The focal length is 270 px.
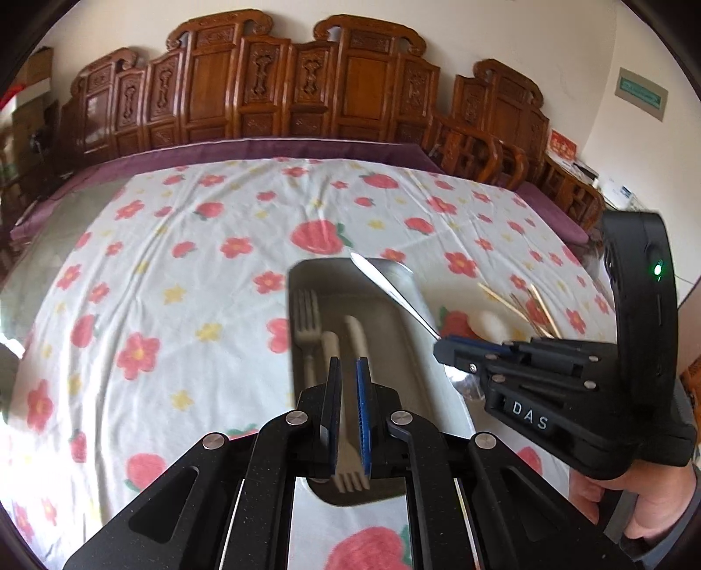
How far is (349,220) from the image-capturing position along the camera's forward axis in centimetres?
40.3

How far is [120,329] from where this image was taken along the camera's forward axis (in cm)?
21.9

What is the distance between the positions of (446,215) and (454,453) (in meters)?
0.48

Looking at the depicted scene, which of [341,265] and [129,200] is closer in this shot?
[341,265]

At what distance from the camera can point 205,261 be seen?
0.30 m

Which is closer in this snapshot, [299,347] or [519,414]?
[519,414]

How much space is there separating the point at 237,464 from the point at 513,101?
173.0cm

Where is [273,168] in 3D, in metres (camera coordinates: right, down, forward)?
(-0.161, -0.272, 0.503)

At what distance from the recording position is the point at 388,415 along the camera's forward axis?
0.263ft

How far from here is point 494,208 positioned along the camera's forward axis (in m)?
0.56

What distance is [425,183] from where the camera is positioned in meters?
0.56

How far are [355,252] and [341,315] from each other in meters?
0.11

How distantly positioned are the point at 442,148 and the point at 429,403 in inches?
43.42

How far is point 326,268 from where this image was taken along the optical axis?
0.862ft

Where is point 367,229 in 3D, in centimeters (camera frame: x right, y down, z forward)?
(2.6, -10.3, 39.4)

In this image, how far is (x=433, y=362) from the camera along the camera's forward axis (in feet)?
0.73

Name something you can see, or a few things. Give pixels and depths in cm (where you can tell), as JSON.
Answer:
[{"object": "metal tray", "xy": [408, 351], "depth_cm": 26.4}, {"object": "metal spoon", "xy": [394, 290]}, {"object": "pale fork", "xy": [351, 478], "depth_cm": 16.1}, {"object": "white spoon", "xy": [489, 327], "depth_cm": 28.1}]

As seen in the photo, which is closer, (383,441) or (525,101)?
(383,441)
